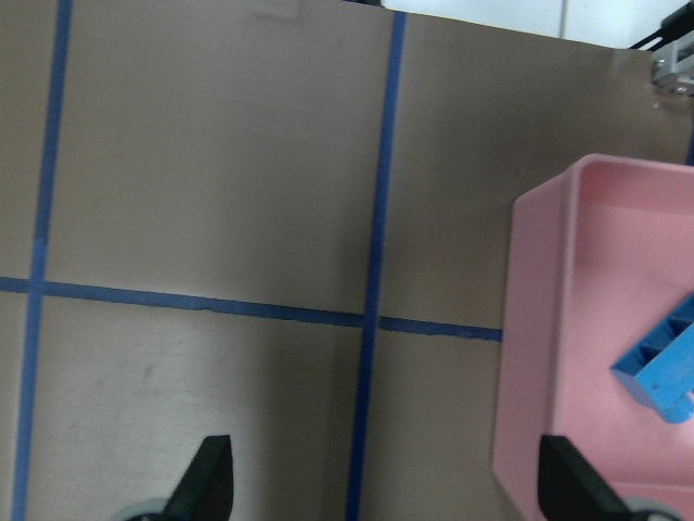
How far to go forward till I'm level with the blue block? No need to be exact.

201 millimetres

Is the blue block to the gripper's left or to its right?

right

